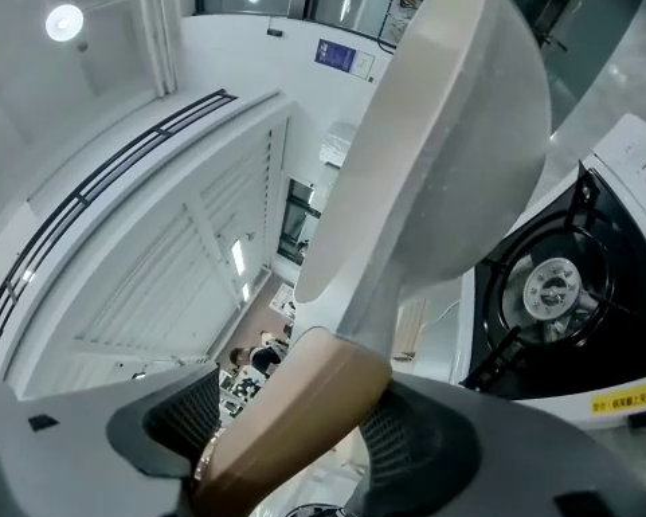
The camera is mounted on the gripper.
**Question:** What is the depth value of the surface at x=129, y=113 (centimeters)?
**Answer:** around 194 centimeters

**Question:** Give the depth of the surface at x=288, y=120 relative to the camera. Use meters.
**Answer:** around 2.54 meters

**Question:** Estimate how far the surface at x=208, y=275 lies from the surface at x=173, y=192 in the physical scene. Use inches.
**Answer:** around 90 inches

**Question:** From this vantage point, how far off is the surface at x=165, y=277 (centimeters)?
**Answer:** around 207 centimeters

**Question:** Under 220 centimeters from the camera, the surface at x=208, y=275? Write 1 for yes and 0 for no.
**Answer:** 0

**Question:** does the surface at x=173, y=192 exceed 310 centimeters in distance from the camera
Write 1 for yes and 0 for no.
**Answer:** 0

